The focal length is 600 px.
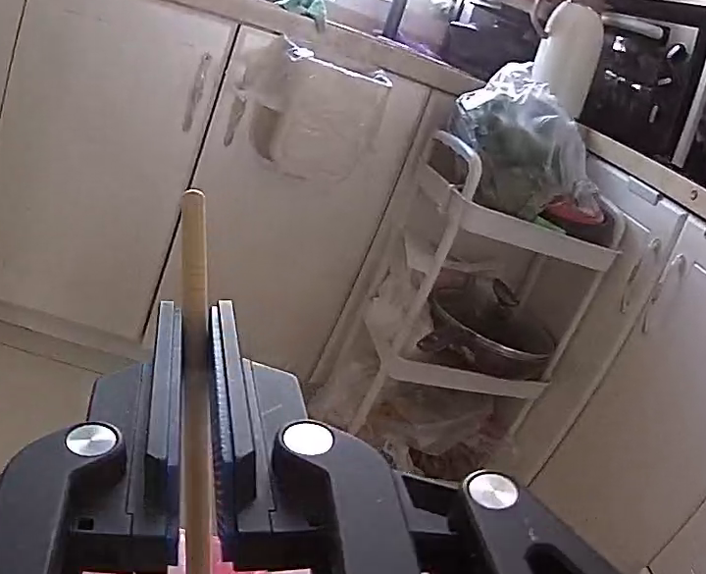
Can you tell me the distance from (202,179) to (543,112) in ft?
1.950

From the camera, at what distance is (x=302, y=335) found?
1.245 metres

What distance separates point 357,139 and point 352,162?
39 mm

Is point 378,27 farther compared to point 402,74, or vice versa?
point 378,27

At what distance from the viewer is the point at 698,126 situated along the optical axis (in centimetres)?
109.2

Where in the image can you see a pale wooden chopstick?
[195, 277]

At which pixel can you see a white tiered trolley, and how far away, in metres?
(484, 306), 1.135 metres

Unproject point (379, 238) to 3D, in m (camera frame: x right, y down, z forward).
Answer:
(0.052, -0.091, 1.167)

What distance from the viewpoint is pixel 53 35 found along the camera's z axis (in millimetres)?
859

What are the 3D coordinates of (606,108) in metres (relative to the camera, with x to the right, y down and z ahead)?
(0.639, -0.389, 1.341)

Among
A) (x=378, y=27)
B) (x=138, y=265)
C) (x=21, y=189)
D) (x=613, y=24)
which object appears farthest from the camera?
(x=378, y=27)

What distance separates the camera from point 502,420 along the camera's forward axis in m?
1.211

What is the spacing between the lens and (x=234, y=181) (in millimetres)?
1048

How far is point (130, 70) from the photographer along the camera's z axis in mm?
921

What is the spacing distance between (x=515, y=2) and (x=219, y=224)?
31.89 inches

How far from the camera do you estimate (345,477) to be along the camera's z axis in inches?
3.07

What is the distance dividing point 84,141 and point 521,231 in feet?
2.476

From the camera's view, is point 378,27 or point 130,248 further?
point 378,27

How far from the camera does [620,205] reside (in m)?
1.063
